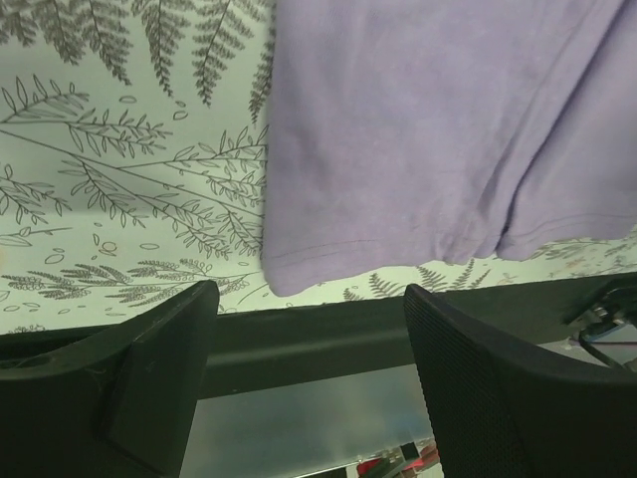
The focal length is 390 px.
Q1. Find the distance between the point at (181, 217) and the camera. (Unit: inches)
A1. 6.7 inches

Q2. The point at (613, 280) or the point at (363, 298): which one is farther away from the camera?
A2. The point at (613, 280)

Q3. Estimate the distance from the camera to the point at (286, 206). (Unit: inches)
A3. 7.1 inches

